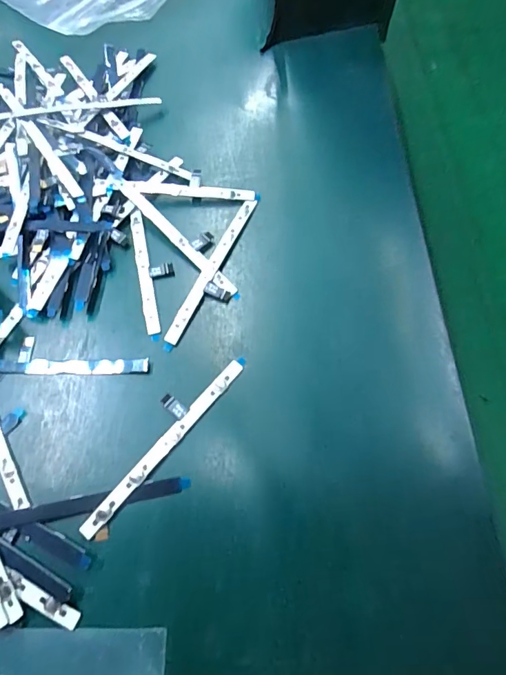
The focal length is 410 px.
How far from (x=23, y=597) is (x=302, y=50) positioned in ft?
0.670

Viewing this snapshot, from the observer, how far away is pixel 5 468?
11.2 cm

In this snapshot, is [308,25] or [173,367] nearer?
[173,367]

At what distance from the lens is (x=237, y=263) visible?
0.135 meters

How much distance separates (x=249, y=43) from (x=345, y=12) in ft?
0.131

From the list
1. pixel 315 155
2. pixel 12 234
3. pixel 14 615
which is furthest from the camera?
pixel 315 155

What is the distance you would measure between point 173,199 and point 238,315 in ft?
0.169

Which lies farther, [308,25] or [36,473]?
[308,25]

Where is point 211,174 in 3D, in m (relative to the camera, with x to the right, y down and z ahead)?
(-0.015, -0.060, 0.153)

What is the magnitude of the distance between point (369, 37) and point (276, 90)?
43 mm

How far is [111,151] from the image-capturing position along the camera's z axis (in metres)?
0.148

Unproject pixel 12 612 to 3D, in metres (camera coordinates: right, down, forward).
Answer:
(-0.056, 0.065, 0.097)

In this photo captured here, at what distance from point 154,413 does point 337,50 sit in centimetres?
15.6

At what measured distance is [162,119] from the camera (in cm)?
16.7

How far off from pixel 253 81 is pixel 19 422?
15.2cm

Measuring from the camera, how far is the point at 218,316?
0.423 ft

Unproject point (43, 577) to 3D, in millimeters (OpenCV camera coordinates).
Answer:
(-51, 59, 101)

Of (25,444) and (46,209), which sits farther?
(46,209)

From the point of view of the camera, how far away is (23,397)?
0.121 metres

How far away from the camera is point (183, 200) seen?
14.7 cm

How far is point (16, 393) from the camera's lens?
0.122 m

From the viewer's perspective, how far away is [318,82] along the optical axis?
0.531ft

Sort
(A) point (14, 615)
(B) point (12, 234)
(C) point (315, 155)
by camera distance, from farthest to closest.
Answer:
1. (C) point (315, 155)
2. (B) point (12, 234)
3. (A) point (14, 615)
